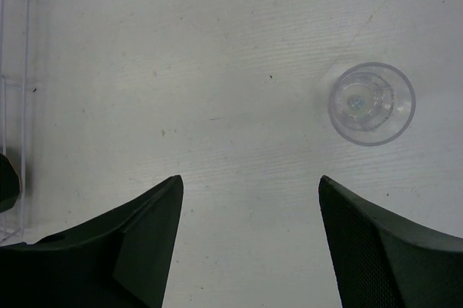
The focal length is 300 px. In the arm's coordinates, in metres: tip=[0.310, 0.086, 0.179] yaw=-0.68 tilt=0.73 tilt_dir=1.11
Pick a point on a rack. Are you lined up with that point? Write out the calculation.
Rack: at (12, 78)
Where the gripper would land if it went straight down: (280, 127)
Offset right in the picture: about -0.319 m
Offset up in the picture: about 0.051 m
Picture right, in the arm's axes = (cos(yaw), sin(yaw)) = (cos(-0.68), sin(-0.68)) = (0.778, -0.629)
Picture up, in the arm's axes = (-sin(yaw), cos(yaw)) = (0.629, 0.778)
Move = offset right * picture right + offset up * picture up = -0.319 * (0.778, -0.629) + 0.051 * (0.629, 0.778) = (-0.216, 0.240) m
New position = tip + move = (0.310, 0.086) + (-0.216, 0.240) = (0.094, 0.326) m
Length of the move = sqrt((-0.216)^2 + 0.240^2) = 0.323 m
Lined up (within 0.02 m)? 0.323 >= 0.02, so no
